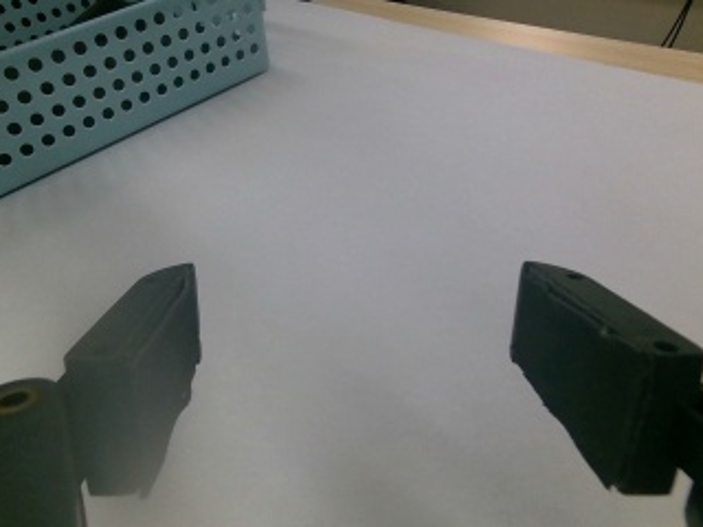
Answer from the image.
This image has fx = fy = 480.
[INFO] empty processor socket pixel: Not visible.
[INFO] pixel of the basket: <71, 75>
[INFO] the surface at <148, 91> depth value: 0.337 metres.
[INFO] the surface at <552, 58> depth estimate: 0.374 metres.
